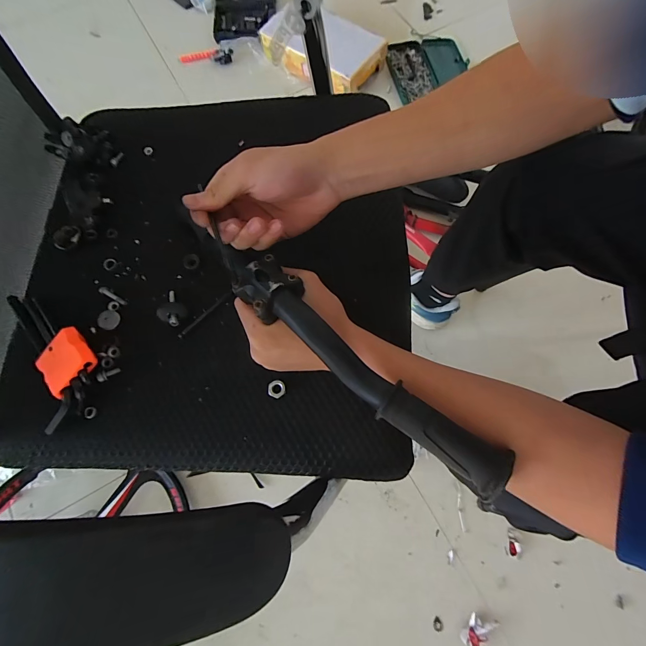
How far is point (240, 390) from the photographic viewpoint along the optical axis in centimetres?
32.5

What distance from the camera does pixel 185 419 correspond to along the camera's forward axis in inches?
12.55

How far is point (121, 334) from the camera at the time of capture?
0.348 metres

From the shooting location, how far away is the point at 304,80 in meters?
1.024

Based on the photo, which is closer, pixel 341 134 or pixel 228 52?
pixel 341 134

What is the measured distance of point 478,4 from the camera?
1133 mm

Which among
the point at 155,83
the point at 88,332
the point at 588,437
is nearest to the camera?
the point at 588,437

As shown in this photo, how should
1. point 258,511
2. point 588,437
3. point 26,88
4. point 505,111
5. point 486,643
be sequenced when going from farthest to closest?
point 486,643 → point 26,88 → point 505,111 → point 588,437 → point 258,511

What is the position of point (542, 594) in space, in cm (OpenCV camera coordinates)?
(43.8, 54.1, 65.0)

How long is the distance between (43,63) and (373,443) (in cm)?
122.4

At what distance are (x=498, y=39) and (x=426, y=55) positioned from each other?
0.917ft

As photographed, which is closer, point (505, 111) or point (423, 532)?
point (505, 111)

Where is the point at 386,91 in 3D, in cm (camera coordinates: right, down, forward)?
(20.3, -73.7, 103.5)

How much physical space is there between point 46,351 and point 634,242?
64.9 cm

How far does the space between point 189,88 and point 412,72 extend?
28.28 inches

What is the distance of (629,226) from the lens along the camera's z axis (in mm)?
376

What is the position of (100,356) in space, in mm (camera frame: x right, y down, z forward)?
(-231, 35, 337)

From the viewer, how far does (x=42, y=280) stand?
362mm

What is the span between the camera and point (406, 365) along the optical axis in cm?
26.3

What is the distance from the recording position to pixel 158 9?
114.3cm

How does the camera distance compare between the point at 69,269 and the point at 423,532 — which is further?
the point at 423,532

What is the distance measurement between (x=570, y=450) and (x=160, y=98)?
4.362ft

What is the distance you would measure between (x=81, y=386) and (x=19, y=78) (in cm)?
39.6
